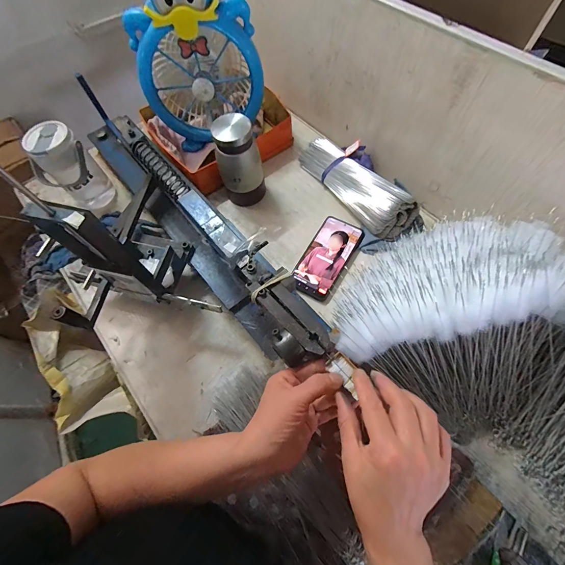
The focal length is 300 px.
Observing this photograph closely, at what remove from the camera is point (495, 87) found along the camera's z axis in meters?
0.387

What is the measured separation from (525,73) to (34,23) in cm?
129.0

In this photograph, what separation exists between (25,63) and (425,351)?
3.743 ft

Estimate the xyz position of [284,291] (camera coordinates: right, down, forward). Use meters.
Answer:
(0.002, 0.011, 0.360)

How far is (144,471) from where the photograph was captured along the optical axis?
0.297 m

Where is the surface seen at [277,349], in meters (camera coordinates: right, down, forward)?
(-0.005, 0.073, 0.330)

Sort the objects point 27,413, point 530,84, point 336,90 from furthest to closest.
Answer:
point 27,413
point 336,90
point 530,84

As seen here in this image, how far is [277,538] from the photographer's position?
379mm

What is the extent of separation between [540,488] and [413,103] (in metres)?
0.574

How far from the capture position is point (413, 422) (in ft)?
0.836

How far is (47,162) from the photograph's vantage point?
0.515 meters

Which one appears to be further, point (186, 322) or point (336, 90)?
point (336, 90)

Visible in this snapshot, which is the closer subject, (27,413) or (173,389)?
(173,389)

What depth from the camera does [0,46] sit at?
88.5 cm

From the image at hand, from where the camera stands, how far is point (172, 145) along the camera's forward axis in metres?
0.631

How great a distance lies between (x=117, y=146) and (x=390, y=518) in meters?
0.802

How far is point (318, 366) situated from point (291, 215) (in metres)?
0.353

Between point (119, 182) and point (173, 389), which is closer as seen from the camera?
point (173, 389)

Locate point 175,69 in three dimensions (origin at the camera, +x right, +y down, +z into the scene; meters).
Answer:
(-0.230, -0.458, 0.648)

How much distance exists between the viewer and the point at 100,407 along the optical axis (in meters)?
0.594

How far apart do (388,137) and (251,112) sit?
286 mm

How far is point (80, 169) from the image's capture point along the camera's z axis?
0.544m

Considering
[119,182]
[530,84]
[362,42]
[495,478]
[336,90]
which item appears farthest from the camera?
[119,182]
